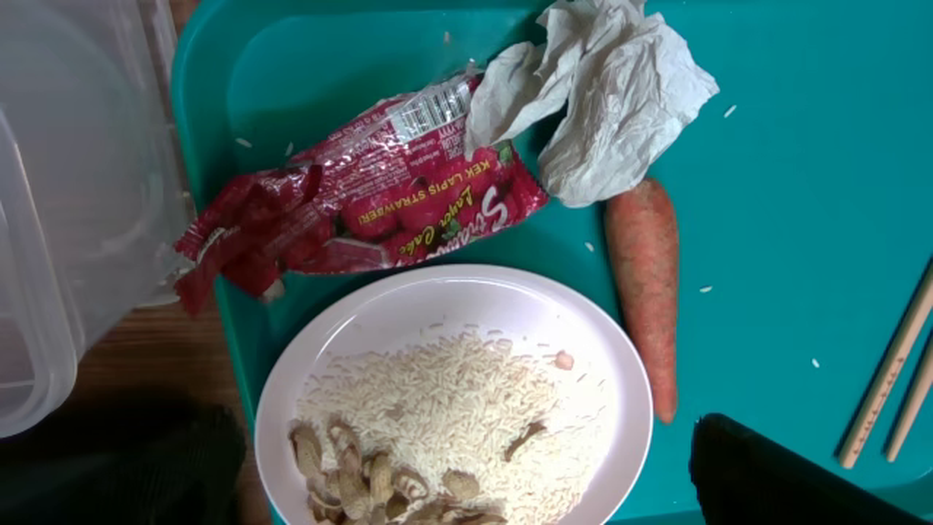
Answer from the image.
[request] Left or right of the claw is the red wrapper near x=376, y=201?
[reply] left
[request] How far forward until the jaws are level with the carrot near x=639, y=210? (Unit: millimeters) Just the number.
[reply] 109
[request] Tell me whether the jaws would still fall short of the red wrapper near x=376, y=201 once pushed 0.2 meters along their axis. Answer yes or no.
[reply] no
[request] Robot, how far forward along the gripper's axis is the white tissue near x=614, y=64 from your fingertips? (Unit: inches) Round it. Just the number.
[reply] 3
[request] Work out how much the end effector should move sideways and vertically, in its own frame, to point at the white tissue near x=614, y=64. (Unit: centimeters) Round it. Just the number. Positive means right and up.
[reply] 4, 6
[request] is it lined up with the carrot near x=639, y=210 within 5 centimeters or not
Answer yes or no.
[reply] no
